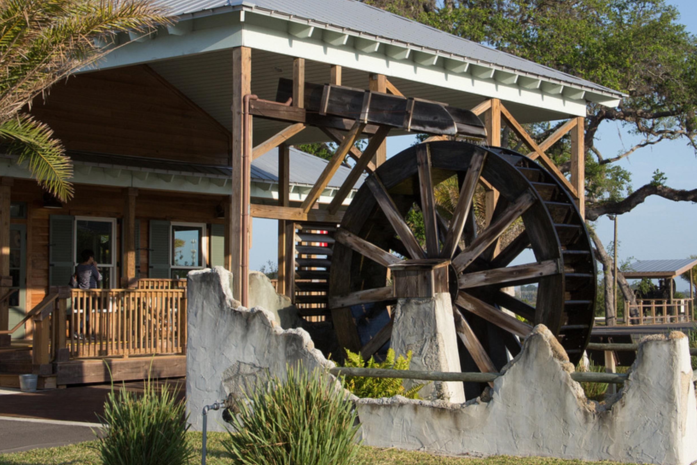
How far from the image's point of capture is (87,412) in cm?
1181

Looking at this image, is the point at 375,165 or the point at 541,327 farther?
the point at 375,165

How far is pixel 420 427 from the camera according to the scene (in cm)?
891

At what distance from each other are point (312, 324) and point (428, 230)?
8.19ft

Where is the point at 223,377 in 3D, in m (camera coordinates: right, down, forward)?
(-1.29, 1.50, 10.05)

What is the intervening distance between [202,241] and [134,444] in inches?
501

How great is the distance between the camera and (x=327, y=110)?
12114 mm

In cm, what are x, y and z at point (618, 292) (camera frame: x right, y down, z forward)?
(1414, 317, 4995)

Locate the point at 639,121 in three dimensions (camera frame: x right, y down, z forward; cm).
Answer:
(1082, -410, 3523)

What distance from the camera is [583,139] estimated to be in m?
15.8

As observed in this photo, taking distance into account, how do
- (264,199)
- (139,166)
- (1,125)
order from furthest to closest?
1. (264,199)
2. (139,166)
3. (1,125)

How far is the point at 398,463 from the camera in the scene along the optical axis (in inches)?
323

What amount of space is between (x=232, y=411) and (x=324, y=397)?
0.88 m

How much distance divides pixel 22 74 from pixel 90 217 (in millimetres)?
10360

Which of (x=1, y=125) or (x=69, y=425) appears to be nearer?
(x=1, y=125)

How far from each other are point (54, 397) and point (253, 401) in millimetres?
7415

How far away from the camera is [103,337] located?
14.9 m

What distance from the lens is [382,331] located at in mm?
12223

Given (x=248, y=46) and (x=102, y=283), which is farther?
(x=102, y=283)

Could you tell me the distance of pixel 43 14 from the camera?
7694mm

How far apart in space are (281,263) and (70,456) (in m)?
5.69

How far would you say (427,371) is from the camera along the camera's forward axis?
362 inches

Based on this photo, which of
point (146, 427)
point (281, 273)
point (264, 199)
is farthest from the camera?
point (264, 199)
